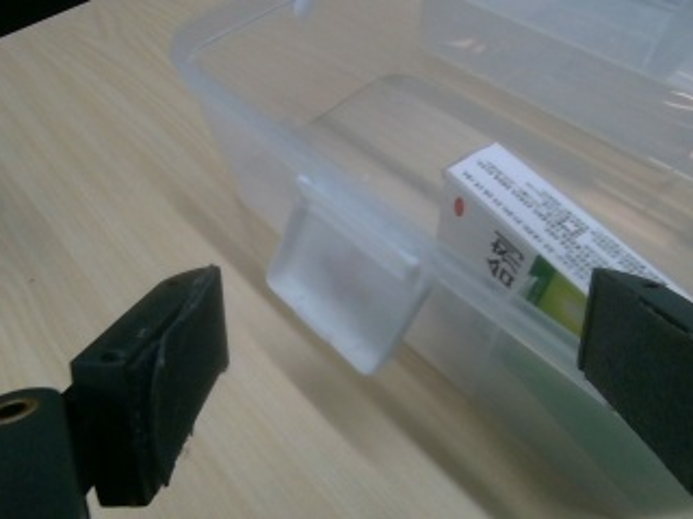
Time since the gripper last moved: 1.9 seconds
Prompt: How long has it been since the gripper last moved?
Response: 1.9 seconds

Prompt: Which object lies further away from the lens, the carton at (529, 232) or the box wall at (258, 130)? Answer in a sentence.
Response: Between the carton at (529, 232) and the box wall at (258, 130), the greater distance from the camera belongs to the box wall.

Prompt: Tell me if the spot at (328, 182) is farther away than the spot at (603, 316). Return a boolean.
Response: True

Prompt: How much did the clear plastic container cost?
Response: The photo can't tell me what the container cost.

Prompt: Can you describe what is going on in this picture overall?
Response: A clear plastic container sits on a light wood-grain surface, with a small printed carton inside it. Two dark gripper fingers reach in from the left and right sides of the view.

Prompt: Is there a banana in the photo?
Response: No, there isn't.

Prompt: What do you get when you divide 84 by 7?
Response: Dividing 84 by 7 gives 12.

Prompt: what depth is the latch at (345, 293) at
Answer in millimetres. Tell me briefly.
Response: The scene depth at the latch at (345, 293) is 192 mm.

